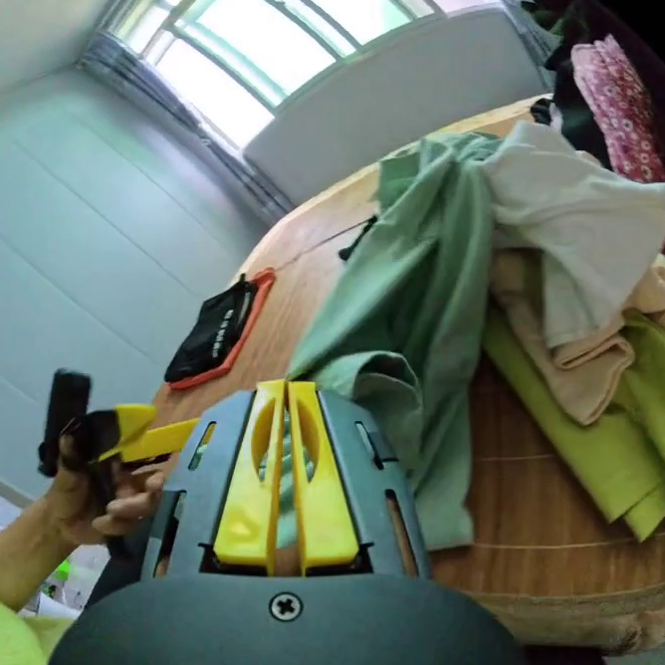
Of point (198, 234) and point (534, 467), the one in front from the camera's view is point (534, 467).
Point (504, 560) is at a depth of 0.14 metres.
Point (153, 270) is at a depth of 1.59 metres.
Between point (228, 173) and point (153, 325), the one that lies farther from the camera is point (228, 173).
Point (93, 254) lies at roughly 1.30 metres from the camera.
